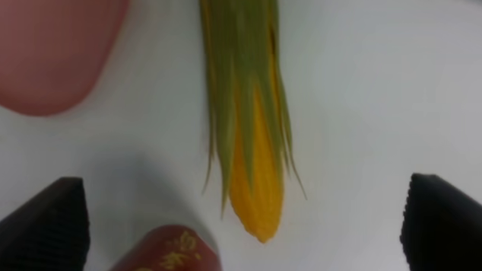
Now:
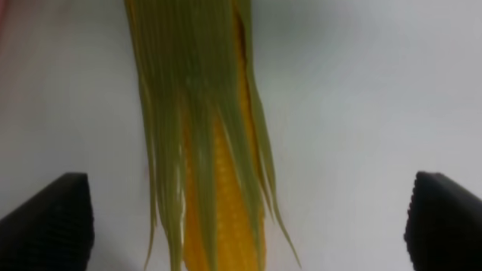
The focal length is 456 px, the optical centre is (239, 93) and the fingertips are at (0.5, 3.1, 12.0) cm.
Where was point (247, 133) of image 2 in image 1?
[273, 103]
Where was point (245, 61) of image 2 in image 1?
[274, 56]
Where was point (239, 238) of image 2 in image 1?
[266, 171]
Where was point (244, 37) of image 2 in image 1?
[274, 40]
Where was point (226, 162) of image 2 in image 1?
[261, 117]
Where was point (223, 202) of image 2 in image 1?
[257, 144]
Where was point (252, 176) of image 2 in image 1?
[277, 131]
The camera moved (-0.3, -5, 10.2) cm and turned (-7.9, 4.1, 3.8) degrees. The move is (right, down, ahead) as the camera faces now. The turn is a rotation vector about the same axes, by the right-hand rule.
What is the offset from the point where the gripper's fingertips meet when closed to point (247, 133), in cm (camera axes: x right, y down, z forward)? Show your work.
Match in image 1: (273, 103)
Lens distortion: small
Corrected for the turn = (273, 103) rotated by (7.9, -4.1, -3.8) degrees = (239, 39)
Disparity in y = 39 − 133 = -94 px
Pixels from centre = 39 − 93 = -54 px
Depth = (focal length × move down − pixels from centre × move ahead) / disparity = (456 × (-5) − (-54) × 10.2) / (-94) = (-2280 − (-550.8)) / (-94) = -1729.2 / (-94) = 18.4 cm
Right of the camera = (x − centre x) × depth / focal length = (247 − 239) × 18.4 / 456 = 0.3 cm
Down from the camera = (y − centre y) × depth / focal length = (133 − 93) × 18.4 / 456 = 1.6 cm
Offset = (right, down, depth) − fingertips = (0.3, 1.6, 18.4) − (0.5, 3.1, 12.0) = (-0.2, -1.5, 6.4) cm
Would closing now pinch that exact spot? no
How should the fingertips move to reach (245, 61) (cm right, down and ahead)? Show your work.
Match in image 1: (274, 56)
Lens distortion: small
Corrected for the turn = (274, 56) rotated by (7.9, -4.1, -3.8) degrees = (237, -9)
Disparity in y = -9 − 61 = -70 px
Pixels from centre = -9 − 93 = -102 px
Depth = (focal length × move down − pixels from centre × move ahead) / disparity = (456 × (-5) − (-102) × 10.2) / (-70) = (-2280 − (-1040.4)) / (-70) = -1239.6 / (-70) = 17.7 cm
Right of the camera = (x − centre x) × depth / focal length = (245 − 239) × 17.7 / 456 = 0.2 cm
Down from the camera = (y − centre y) × depth / focal length = (61 − 93) × 17.7 / 456 = -1.2 cm
Offset = (right, down, depth) − fingertips = (0.2, -1.2, 17.7) − (0.5, 3.1, 12.0) = (-0.3, -4.3, 5.7) cm
Would closing now pinch that exact spot? no
